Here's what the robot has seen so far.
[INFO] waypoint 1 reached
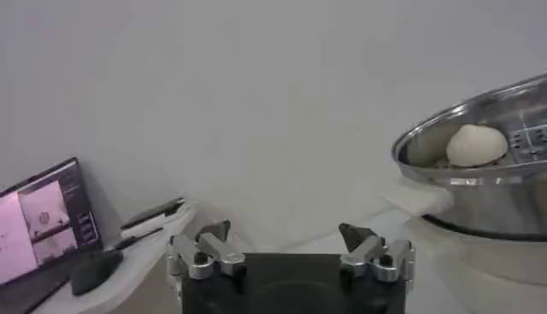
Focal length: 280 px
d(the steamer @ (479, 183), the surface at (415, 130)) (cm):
20.2
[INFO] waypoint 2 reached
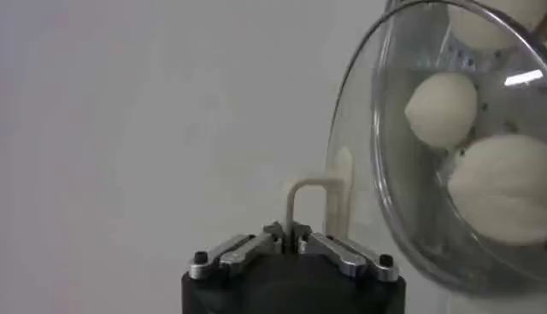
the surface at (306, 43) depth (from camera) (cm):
50.0
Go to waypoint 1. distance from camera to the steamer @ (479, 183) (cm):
25.2
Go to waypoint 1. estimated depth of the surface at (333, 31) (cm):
60.9
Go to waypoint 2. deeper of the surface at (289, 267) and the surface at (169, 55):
surface at (169, 55)
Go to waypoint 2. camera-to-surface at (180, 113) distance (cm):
50.9
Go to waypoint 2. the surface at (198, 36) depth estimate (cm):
49.5
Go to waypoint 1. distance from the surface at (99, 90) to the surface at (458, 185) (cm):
77.0
